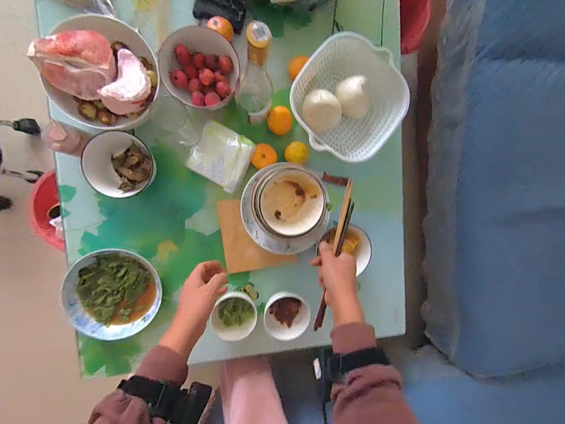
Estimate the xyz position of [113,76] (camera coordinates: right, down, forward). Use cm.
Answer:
(-30.8, -24.7, 44.2)

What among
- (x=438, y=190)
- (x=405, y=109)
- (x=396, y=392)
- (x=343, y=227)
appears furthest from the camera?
(x=438, y=190)

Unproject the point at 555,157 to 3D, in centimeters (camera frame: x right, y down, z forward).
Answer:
(80.8, -16.2, 71.4)

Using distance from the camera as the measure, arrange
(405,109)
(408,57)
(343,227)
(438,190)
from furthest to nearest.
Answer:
(408,57) → (438,190) → (405,109) → (343,227)

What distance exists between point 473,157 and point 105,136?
0.996 m

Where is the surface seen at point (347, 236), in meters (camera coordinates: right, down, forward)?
(0.153, 0.057, 0.565)

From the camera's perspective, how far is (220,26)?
19.90 inches

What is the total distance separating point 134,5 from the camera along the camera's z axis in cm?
50.7

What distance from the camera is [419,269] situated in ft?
3.314

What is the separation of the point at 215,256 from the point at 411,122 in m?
0.972

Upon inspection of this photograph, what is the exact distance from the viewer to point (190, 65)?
1.615 feet

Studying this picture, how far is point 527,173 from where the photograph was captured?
73.4 cm

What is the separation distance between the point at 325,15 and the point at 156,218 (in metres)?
0.626

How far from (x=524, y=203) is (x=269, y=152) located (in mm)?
802

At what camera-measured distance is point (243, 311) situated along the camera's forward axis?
0.565m

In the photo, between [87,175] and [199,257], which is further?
[199,257]

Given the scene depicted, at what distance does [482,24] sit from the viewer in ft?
2.280

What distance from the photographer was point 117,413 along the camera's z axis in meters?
0.259

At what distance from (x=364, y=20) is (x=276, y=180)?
1.458 ft

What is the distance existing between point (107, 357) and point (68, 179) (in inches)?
16.25

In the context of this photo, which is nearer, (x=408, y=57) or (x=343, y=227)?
(x=343, y=227)

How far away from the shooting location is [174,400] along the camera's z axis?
12.27 inches

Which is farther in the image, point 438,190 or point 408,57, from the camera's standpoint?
point 408,57
